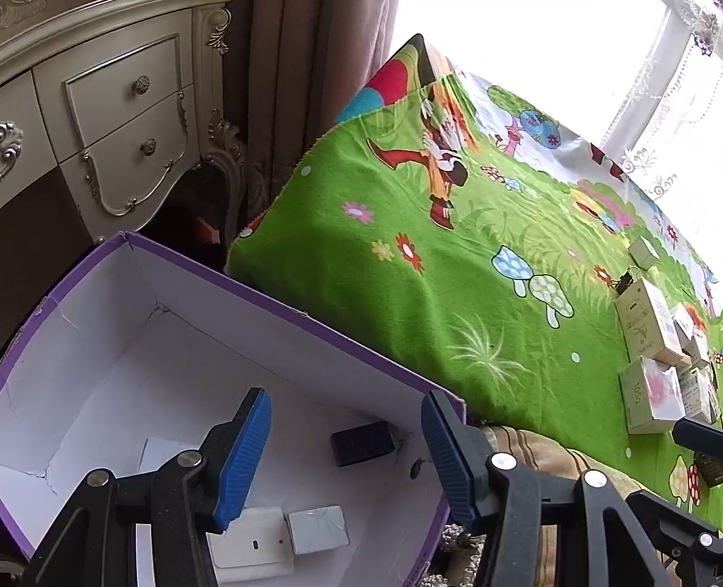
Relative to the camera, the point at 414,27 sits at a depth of 0.538m.
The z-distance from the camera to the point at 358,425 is 0.279m.
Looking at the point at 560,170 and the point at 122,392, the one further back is the point at 560,170.
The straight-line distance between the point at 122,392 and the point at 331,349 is 0.217m.
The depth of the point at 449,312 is 0.244m.
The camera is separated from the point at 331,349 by 0.216m.
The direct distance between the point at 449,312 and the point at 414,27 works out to 0.659m.
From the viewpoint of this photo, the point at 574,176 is 0.518m away.
